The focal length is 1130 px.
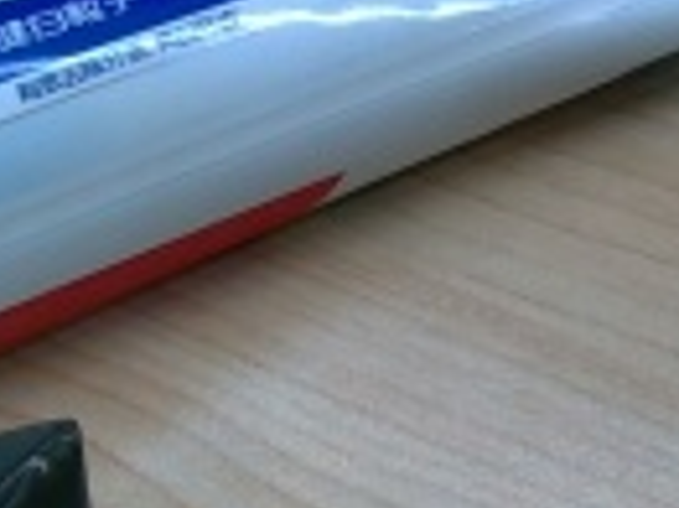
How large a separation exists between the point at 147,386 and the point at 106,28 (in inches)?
1.57

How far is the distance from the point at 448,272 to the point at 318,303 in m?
0.016

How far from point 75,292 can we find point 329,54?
0.126 ft

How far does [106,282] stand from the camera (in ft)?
0.436

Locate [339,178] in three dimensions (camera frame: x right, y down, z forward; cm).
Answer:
(0.1, -0.8, 13.2)

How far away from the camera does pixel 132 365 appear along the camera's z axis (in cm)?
13.8

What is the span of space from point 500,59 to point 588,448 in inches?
1.79

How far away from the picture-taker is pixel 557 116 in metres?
0.145

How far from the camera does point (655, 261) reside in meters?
0.130

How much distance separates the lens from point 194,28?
12.7 cm

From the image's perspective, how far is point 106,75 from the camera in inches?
4.91

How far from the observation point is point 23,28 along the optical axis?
0.127 metres

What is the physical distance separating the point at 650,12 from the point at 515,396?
0.158ft

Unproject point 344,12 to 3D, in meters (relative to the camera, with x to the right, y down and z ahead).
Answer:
(0.001, -0.026, 0.128)

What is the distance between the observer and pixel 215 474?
12.7 centimetres

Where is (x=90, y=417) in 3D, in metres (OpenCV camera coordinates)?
(-0.028, 0.019, 0.136)

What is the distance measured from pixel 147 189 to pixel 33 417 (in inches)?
1.27

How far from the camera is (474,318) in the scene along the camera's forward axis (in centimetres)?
13.1
